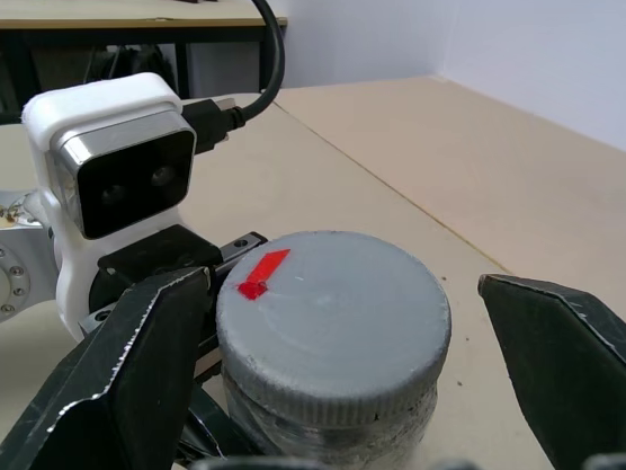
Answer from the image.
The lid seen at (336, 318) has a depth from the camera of 9 centimeters.
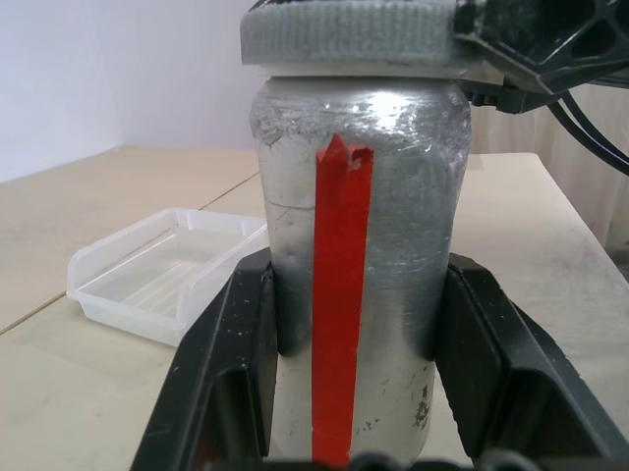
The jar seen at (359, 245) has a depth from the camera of 7 centimeters.
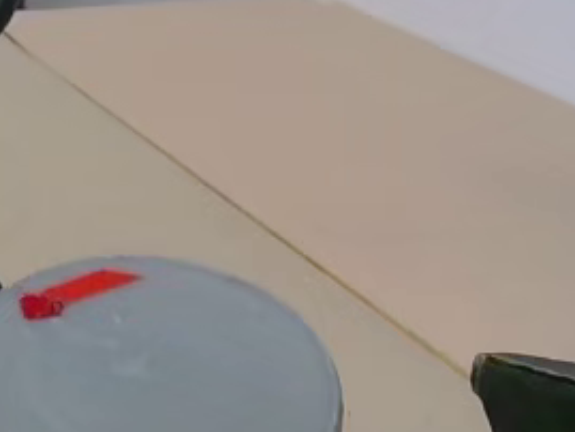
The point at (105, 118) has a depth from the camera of 55 centimeters.
